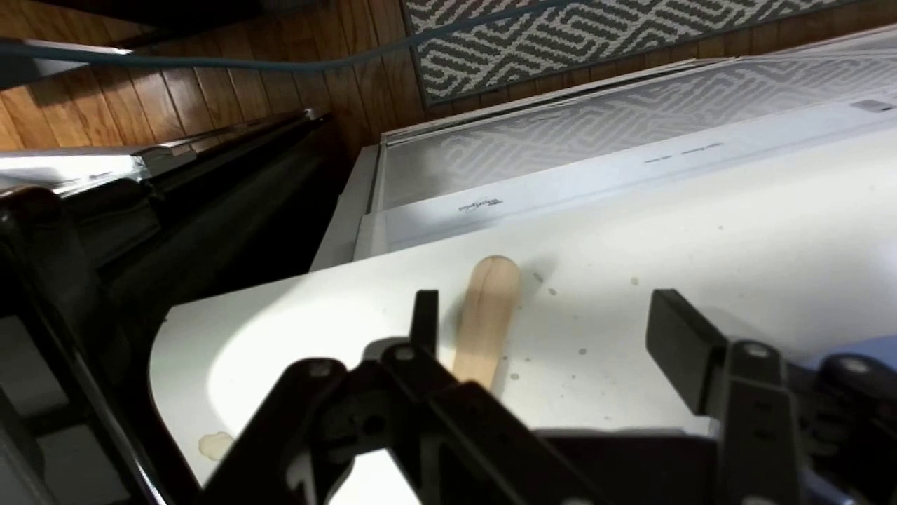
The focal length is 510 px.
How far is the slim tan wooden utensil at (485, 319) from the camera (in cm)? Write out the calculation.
Real size ≈ 1.6 cm
Endpoints: (461, 312), (508, 326)
Size in pixels = sqrt((508 - 461)^2 + (326 - 312)^2) = 49 px
Distance = focal length * real size / size in pixels = 510 * 1.6 / 49 = 16.7 cm
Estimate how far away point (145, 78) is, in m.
0.976
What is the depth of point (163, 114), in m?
1.000
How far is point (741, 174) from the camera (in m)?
0.193
